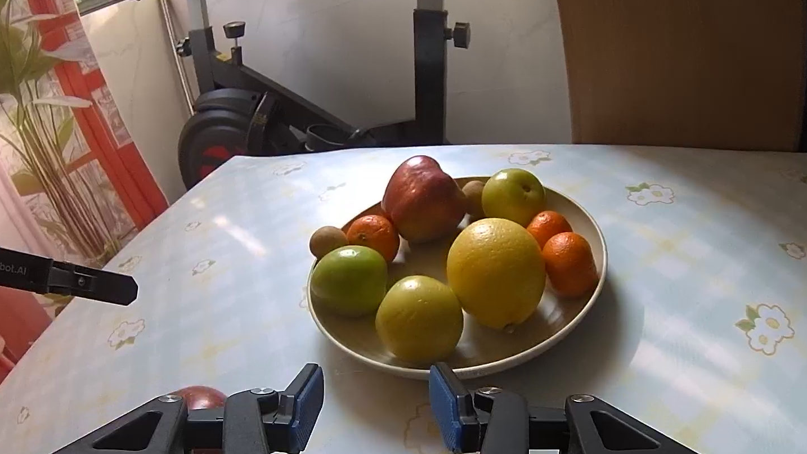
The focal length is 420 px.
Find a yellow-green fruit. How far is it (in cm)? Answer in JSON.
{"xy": [496, 269], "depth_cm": 20.9}
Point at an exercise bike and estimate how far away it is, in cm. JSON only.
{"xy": [246, 112], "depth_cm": 94.6}
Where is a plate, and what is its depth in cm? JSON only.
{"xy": [486, 351], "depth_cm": 22.5}
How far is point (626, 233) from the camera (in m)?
0.273
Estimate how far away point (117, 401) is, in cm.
27.6
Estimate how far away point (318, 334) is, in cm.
28.0
